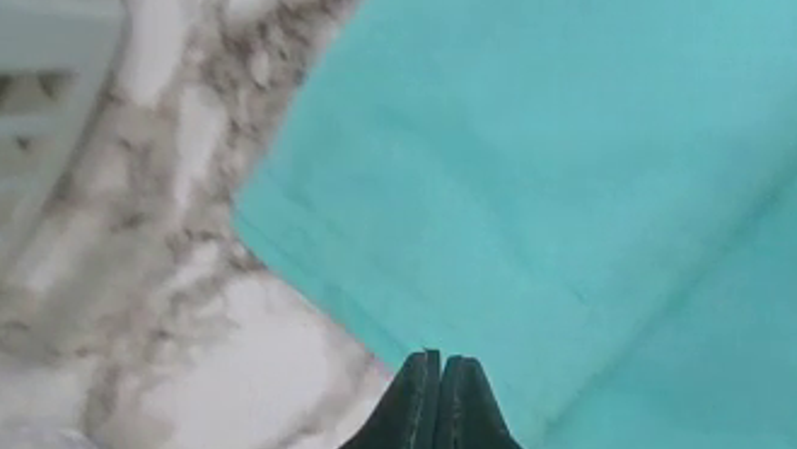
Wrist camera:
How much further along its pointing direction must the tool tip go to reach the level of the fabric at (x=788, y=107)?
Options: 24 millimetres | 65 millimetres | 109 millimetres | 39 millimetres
109 millimetres
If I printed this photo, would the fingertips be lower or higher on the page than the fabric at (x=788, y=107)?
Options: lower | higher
lower
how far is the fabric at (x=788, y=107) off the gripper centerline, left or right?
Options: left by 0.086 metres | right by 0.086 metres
right by 0.086 metres
